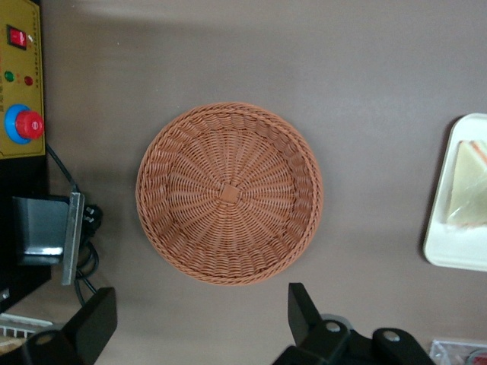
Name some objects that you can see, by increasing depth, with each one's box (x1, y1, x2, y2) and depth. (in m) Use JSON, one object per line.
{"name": "yellow control box", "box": [0, 0, 45, 160], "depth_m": 0.422}
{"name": "round wicker basket", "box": [136, 103, 323, 285], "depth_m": 0.501}
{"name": "white rectangular tray", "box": [424, 113, 487, 271], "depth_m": 0.521}
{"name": "white plastic basket", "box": [0, 313, 53, 338], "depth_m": 0.542}

